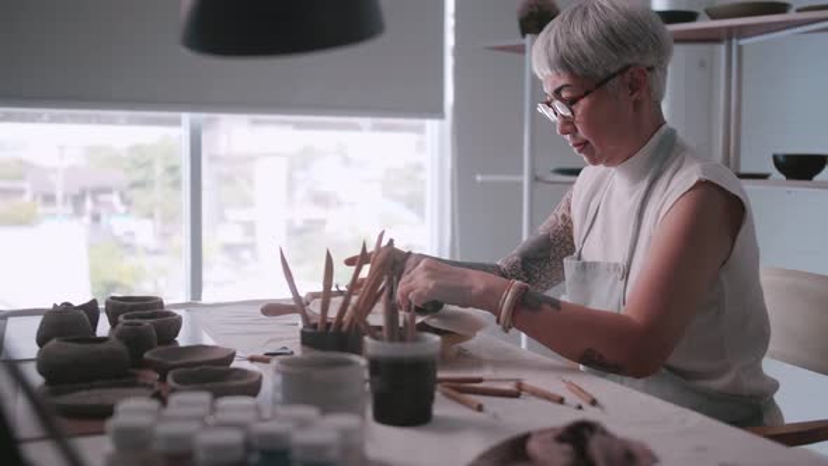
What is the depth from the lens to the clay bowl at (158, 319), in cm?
147.0
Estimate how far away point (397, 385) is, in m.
1.05
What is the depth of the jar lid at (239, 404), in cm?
87.7
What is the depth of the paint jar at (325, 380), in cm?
98.3
